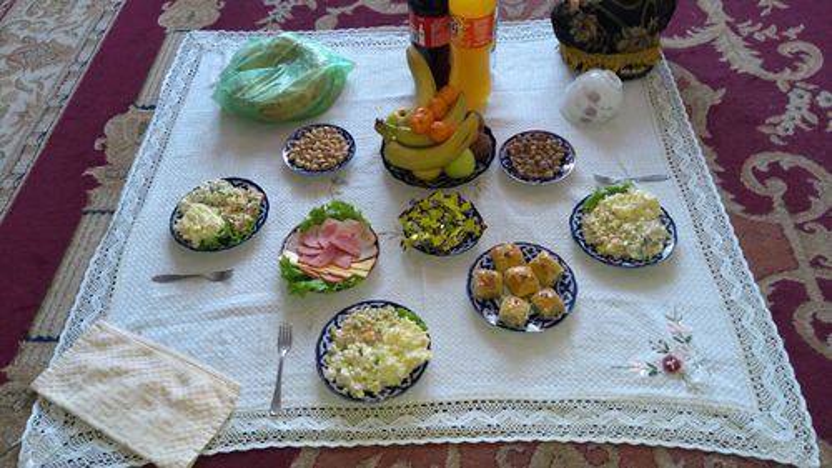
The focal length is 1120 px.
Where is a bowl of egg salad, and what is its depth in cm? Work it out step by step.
Location: (373, 350)
Edges: (318, 368), (428, 335)
Span in the image = √((428 − 318)² + (368 − 335)²) = 115 px
Actual span ≈ 20.7 cm
Distance = focal length × actual span ÷ span in the image = 1120 × 20.7 ÷ 115 = 201.6 cm
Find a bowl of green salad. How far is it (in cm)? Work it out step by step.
Location: (218, 214)
Edges: (170, 232), (265, 197)
Span in the image = √((265 − 170)² + (232 − 197)²) = 101 px
Actual span ≈ 20.4 cm
Distance = focal length × actual span ÷ span in the image = 1120 × 20.4 ÷ 101 = 226.2 cm
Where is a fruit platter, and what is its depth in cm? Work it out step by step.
Location: (435, 135)
Edges: (408, 49), (460, 184)
Span in the image = √((460 − 408)² + (184 − 49)²) = 145 px
Actual span ≈ 29.6 cm
Distance = focal length × actual span ÷ span in the image = 1120 × 29.6 ÷ 145 = 228.6 cm
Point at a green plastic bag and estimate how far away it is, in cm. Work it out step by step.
Location: (282, 79)
Edges: (217, 87), (353, 67)
Span in the image = √((353 − 217)² + (87 − 67)²) = 137 px
Actual span ≈ 31.0 cm
Distance = focal length × actual span ÷ span in the image = 1120 × 31.0 ÷ 137 = 253.4 cm
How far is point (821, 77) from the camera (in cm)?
258.3
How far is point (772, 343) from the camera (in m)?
2.05
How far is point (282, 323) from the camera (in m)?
2.11
